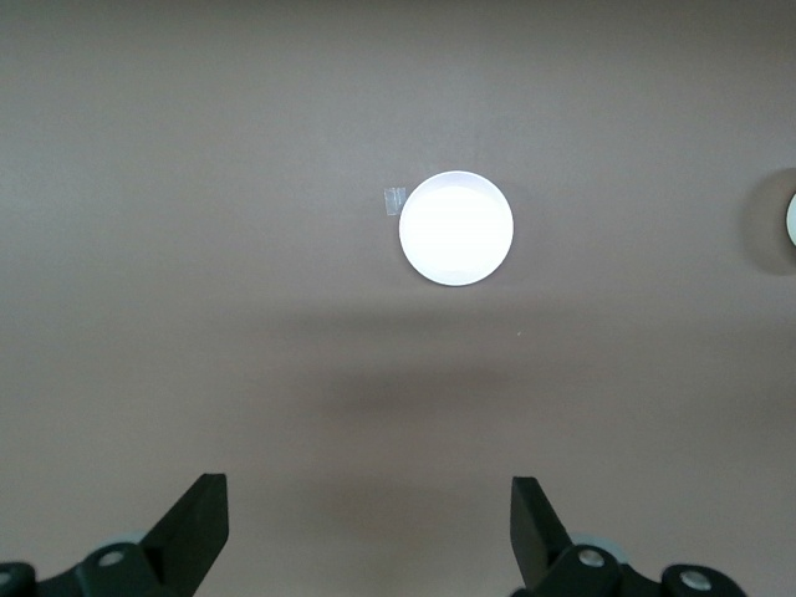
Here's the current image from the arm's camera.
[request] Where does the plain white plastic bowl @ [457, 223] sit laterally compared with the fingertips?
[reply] right: 7.2 cm
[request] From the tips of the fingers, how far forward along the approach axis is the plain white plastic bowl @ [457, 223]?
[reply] 39.0 cm
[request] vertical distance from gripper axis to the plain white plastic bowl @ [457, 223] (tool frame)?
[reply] up: 11.9 cm
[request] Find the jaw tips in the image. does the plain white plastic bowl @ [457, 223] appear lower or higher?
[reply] higher
